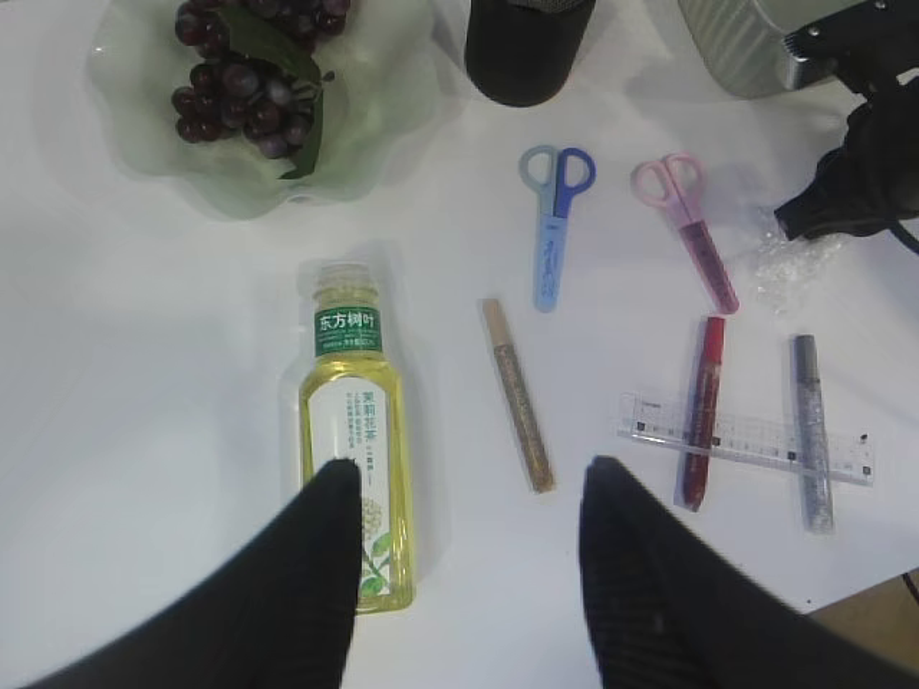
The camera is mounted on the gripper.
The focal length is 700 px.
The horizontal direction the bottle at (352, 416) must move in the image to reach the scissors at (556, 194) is right.
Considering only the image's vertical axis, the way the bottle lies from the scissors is down.
